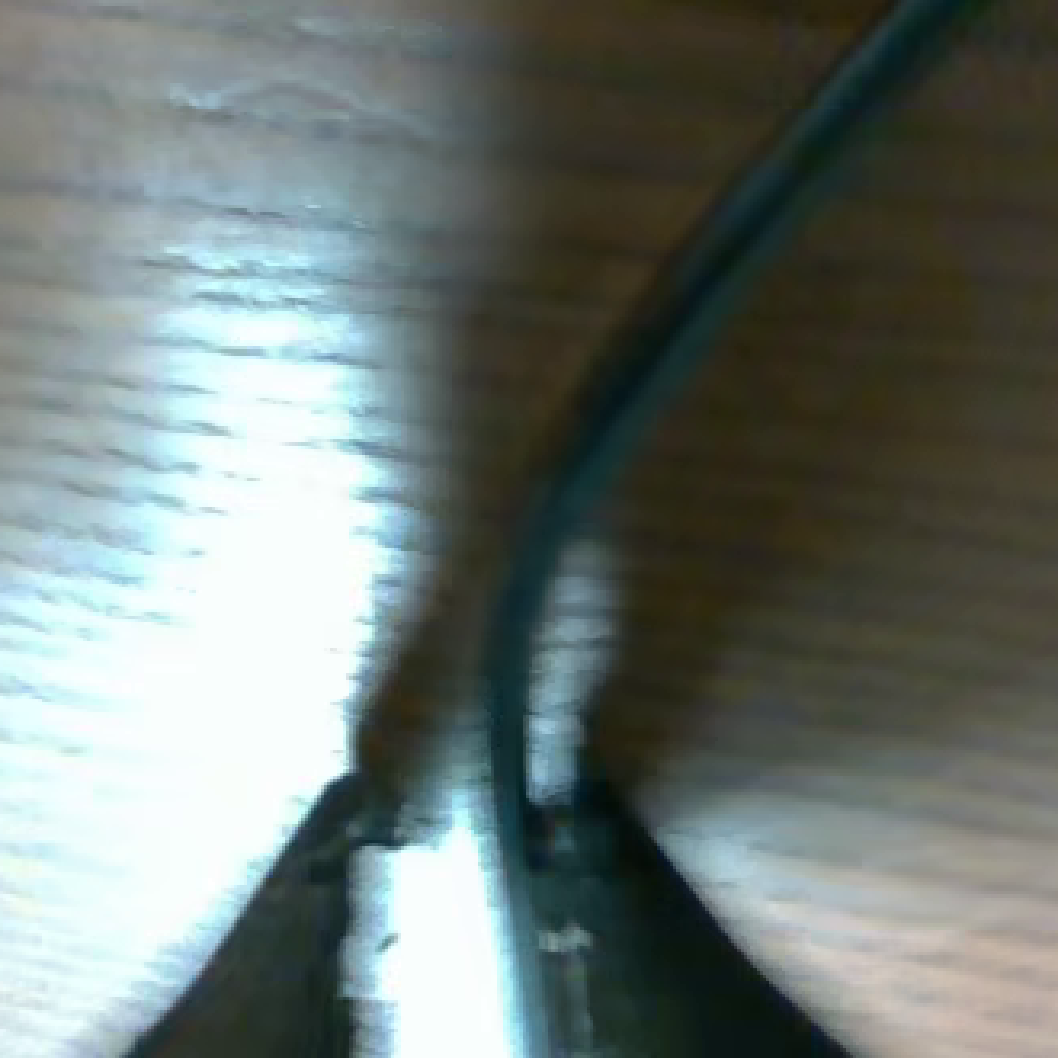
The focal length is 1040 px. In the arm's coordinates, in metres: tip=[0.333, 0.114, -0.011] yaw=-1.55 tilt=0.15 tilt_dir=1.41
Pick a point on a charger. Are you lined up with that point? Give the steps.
Charger: pixel (713, 286)
Spot straight below the gripper: (440, 855)
Error right in the picture ≈ 0.018 m
Error up in the picture ≈ 0.054 m
Picture right, in the arm's axes = (cos(yaw), sin(yaw)) = (cos(-1.55), sin(-1.55)) = (0.021, -1.000)
Picture up, in the arm's axes = (-sin(yaw), cos(yaw)) = (1.000, 0.021)
Move = error right × picture right + error up × picture up = 0.018 × (0.021, -1.000) + 0.054 × (1.000, 0.021) = (0.054, -0.017) m
Goal = tip + move = (0.333, 0.114) + (0.054, -0.017) = (0.387, 0.097) m
Distance to move = √(0.054² + (-0.017)²) = 0.057 m
Lined up (within 0.02 m)? 0.057 ≥ 0.02, so no
